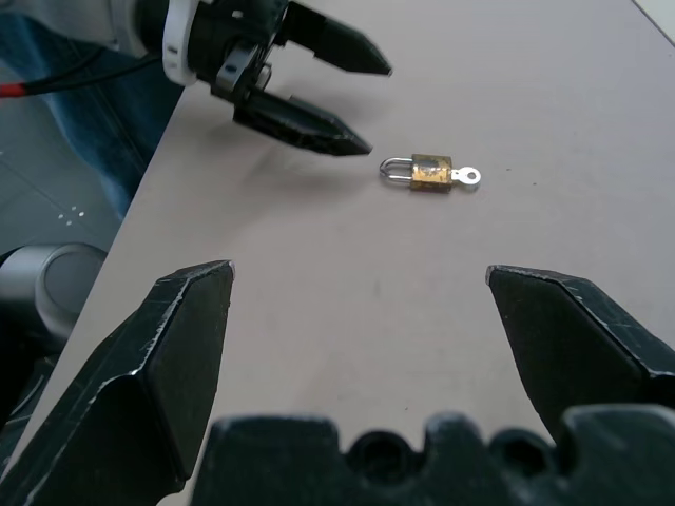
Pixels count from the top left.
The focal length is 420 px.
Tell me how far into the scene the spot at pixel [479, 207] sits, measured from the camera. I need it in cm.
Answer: approximately 23.3 centimeters
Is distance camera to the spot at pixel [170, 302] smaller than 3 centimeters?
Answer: no
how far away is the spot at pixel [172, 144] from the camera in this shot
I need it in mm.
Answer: approximately 264 millimeters
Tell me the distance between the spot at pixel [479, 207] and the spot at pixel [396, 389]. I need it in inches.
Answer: approximately 4.6 inches
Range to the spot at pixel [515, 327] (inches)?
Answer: approximately 3.6 inches
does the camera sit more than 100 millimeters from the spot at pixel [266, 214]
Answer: yes
